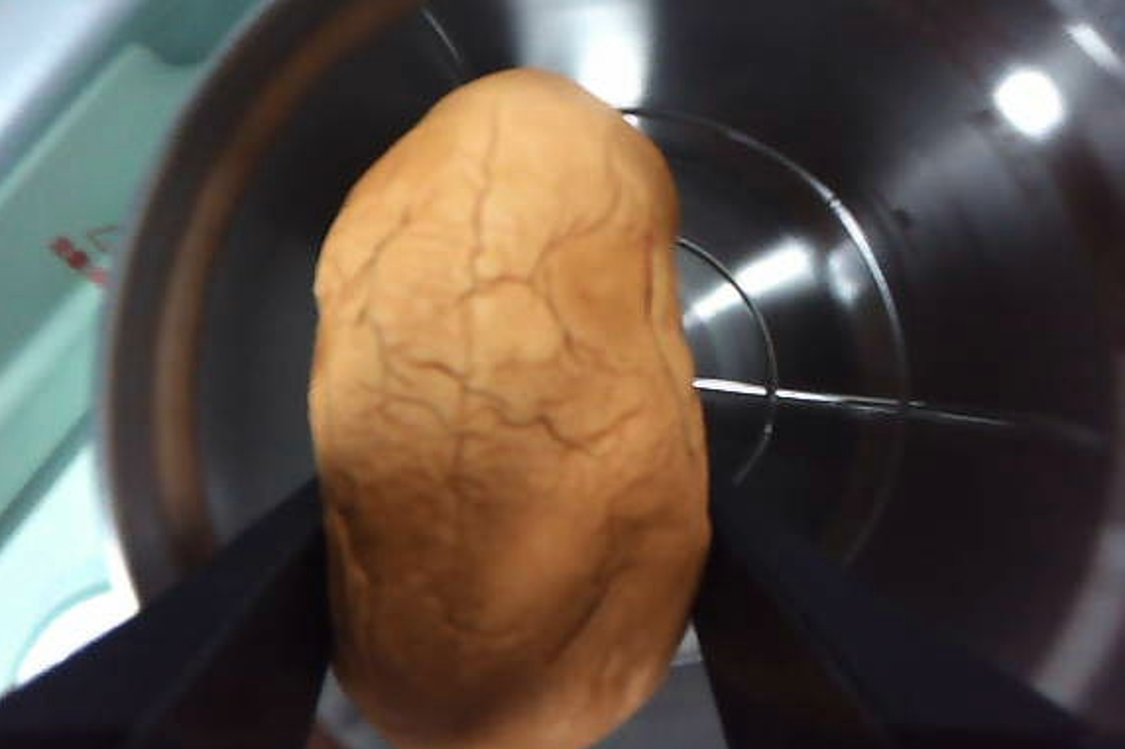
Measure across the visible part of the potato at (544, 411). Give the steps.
Actual size ≈ 4.6 cm
Edge pixels: (313, 433), (699, 397)
Apparent size = sqrt((699 - 313)^2 + (433 - 397)^2) = 388 px
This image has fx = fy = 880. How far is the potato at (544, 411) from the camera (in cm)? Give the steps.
Depth = focal length * actual size / apparent size = 880 * 4.6 / 388 = 10.4 cm
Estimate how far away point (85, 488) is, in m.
0.20
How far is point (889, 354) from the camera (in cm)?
17.1
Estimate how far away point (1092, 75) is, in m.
0.12
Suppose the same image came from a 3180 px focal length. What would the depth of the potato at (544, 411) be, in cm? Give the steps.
Depth = focal length * actual size / apparent size = 3180 * 4.6 / 388 = 37.7 cm
